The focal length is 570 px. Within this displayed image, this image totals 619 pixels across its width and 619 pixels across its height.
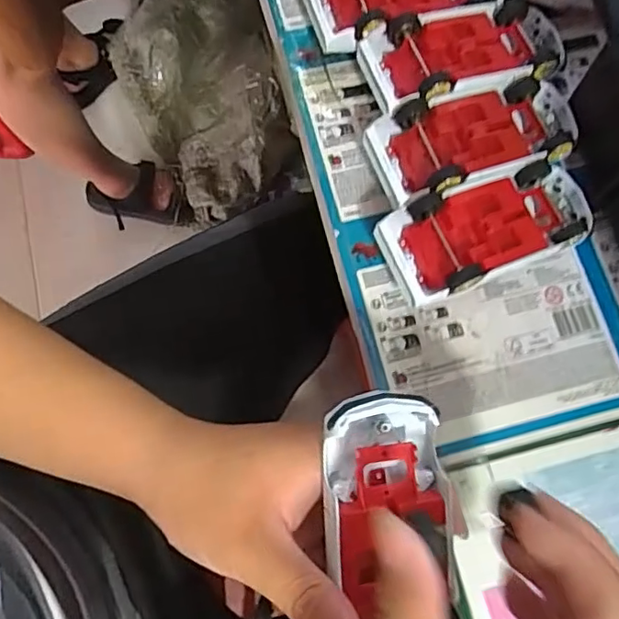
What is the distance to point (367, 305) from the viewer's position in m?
0.335

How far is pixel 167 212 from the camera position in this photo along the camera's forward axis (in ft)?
3.524

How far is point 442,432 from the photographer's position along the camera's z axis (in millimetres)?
318

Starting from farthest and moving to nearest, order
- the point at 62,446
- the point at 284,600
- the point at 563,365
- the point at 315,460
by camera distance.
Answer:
the point at 563,365 → the point at 62,446 → the point at 315,460 → the point at 284,600

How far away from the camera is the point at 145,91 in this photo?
41.98 inches

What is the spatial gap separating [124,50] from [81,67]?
103 millimetres

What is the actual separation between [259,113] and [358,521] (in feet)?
2.854

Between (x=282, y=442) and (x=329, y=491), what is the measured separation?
0.099 ft

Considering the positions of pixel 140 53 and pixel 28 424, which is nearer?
pixel 28 424

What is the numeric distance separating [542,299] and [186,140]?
2.821 ft

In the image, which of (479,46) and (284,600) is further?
(479,46)

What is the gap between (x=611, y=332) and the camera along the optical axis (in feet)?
1.095

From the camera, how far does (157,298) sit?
1.757 ft

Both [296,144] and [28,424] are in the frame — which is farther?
[296,144]

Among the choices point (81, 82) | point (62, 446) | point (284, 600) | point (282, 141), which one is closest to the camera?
point (284, 600)

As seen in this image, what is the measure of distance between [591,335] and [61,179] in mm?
1033

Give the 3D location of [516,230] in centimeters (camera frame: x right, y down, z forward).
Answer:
(11.7, -4.4, 32.0)

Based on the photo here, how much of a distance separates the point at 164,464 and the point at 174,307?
309 millimetres

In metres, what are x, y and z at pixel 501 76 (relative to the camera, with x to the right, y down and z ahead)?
(0.116, -0.140, 0.343)

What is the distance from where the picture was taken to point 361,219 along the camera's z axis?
34.7cm

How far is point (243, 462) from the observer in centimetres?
24.8

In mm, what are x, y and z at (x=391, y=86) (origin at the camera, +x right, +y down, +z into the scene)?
(49, -134, 342)

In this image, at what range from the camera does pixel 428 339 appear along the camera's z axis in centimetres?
33.0
